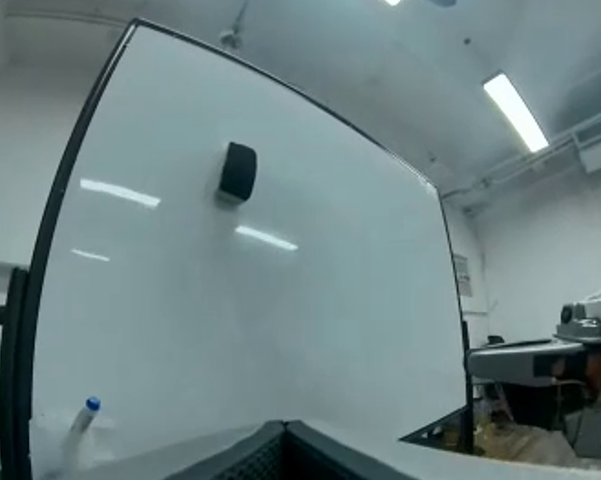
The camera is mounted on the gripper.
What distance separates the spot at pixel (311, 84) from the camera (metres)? Approx. 2.490 metres
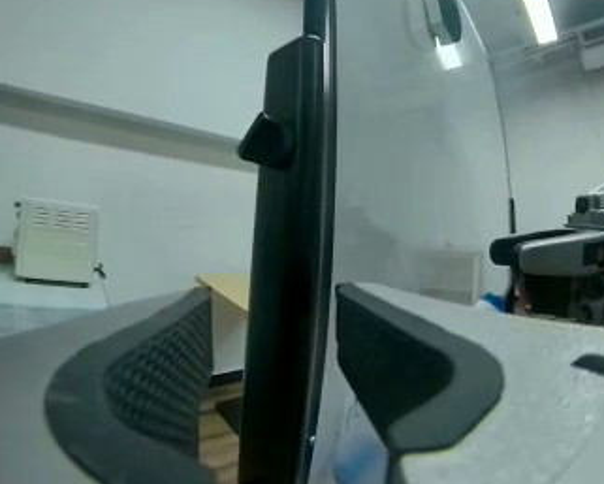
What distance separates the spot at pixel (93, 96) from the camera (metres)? Approx. 1.031 metres
